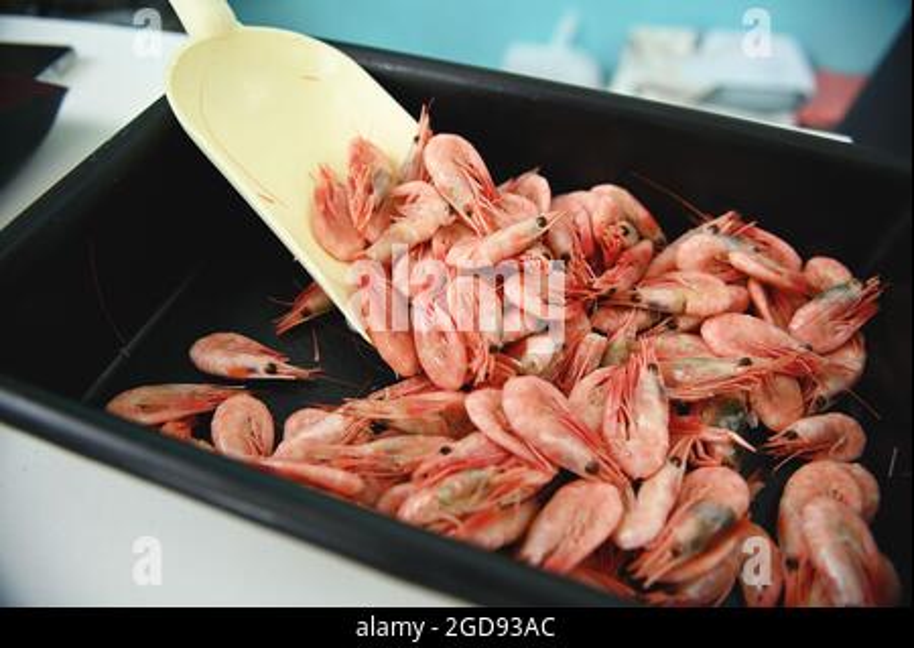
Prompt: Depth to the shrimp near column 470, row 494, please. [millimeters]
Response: about 499 mm

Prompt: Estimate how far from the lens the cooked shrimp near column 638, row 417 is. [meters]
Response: about 0.532 m

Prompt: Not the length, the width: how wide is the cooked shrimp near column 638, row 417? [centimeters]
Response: about 3.3 cm

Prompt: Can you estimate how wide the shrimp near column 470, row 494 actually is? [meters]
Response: about 0.020 m

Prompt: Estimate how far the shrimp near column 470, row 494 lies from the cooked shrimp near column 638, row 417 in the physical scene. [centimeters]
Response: about 9.8 cm

